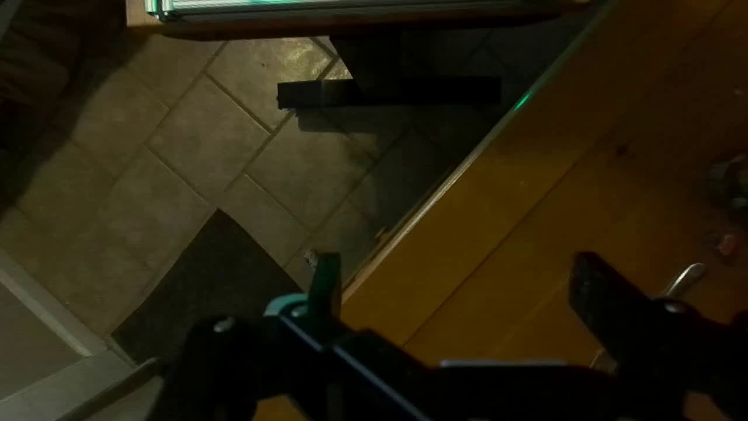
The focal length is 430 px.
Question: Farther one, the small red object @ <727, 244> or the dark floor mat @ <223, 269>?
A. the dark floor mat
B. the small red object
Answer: A

